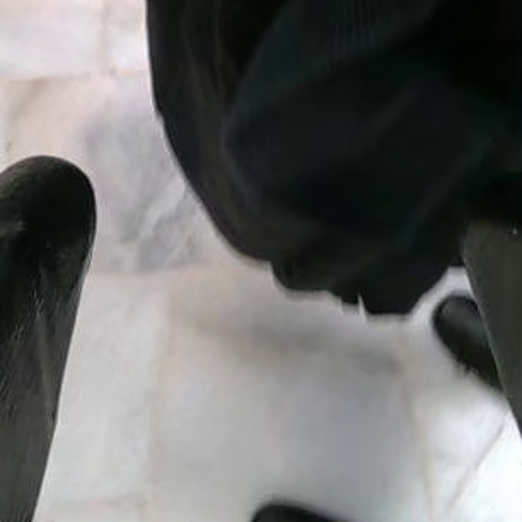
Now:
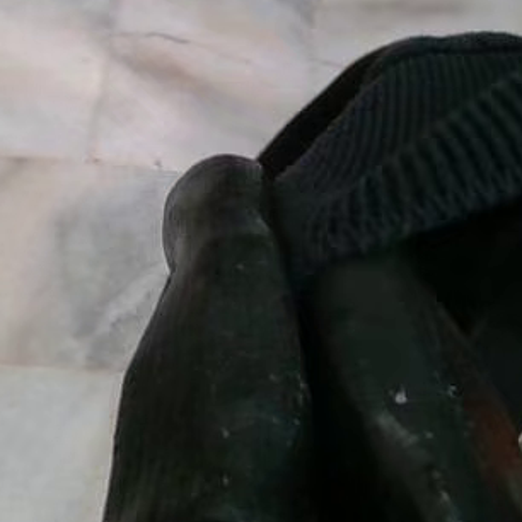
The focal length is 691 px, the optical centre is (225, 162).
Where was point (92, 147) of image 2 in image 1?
[106, 57]
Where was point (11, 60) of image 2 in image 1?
out of view
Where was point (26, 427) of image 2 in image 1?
[91, 333]
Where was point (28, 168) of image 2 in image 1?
[46, 88]
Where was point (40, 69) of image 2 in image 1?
out of view
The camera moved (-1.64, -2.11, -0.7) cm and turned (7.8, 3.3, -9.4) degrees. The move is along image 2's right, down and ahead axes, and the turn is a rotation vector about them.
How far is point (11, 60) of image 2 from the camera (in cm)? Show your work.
Match in image 1: out of view, so can't triangulate
Depth ~ 89.1 cm
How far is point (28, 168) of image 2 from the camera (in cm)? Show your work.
Match in image 1: (46, 88)
Lens distortion: small
Corrected for the turn = (46, 88) rotated by (-7.8, -3.3, 9.4) degrees = (12, 150)
Shift in y = 150 - 168 = -18 px
Pixels from centre = 150 - 162 = -12 px
Depth = (focal length * move down - pixels from centre * move ahead) / shift = (691 * (-2.11) - (-12) * (-0.7)) / (-18) = (-1458.01 - 8.4) / (-18) = -1466.41 / (-18) = 81.5 cm
